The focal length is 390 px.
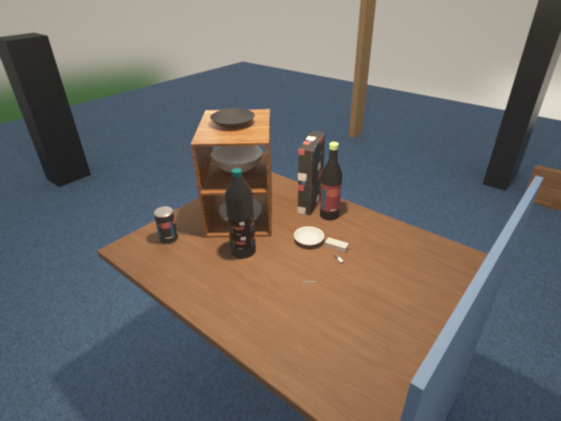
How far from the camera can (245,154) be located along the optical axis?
1523 millimetres

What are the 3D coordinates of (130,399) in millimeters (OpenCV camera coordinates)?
(-648, 818, 1693)

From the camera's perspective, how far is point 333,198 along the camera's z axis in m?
1.451

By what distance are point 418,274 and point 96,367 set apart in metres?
1.521

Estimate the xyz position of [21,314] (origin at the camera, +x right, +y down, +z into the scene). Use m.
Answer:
(-1.397, 0.562, 2.108)

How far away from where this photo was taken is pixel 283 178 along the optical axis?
1.796 metres

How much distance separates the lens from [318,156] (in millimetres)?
1490

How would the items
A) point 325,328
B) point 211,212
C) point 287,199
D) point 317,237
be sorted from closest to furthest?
point 325,328
point 317,237
point 211,212
point 287,199

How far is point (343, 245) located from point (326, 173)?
10.47 inches

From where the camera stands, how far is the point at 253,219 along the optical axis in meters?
1.274

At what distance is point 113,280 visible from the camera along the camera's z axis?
91.49 inches

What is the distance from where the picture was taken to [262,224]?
147.2 centimetres

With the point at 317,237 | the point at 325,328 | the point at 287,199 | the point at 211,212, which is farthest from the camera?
the point at 287,199

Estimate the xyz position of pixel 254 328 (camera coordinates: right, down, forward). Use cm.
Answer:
(-7.0, 32.3, 107.4)

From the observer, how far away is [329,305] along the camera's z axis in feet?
3.739

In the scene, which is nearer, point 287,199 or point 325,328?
point 325,328

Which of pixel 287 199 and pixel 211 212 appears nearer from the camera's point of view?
pixel 211 212

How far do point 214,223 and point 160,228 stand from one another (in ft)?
0.688

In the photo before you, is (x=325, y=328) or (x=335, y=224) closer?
(x=325, y=328)

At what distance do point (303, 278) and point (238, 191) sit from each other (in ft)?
1.123

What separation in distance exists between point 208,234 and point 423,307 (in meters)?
0.763

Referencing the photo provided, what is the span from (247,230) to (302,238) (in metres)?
0.235

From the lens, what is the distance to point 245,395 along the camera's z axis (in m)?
1.702
